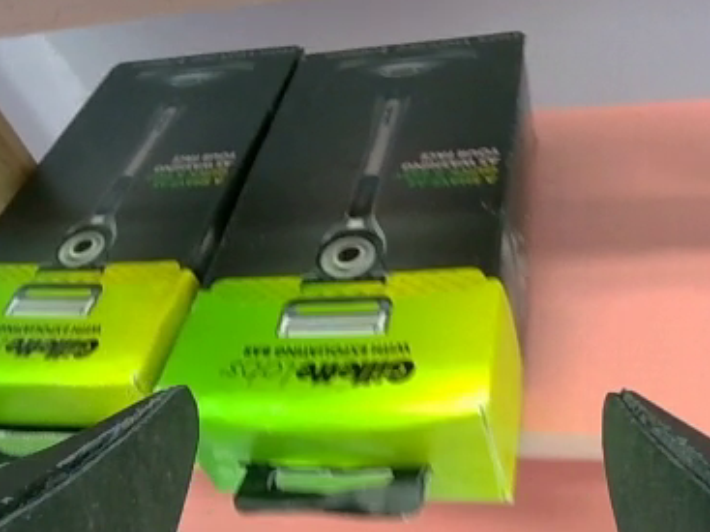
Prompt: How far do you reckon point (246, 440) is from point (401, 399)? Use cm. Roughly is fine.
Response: about 5 cm

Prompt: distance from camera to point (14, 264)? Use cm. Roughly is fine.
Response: about 28 cm

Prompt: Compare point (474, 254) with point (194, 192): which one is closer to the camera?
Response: point (474, 254)

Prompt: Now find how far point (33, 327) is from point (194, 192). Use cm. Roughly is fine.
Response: about 7 cm

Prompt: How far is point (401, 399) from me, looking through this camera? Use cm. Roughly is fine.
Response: about 20 cm

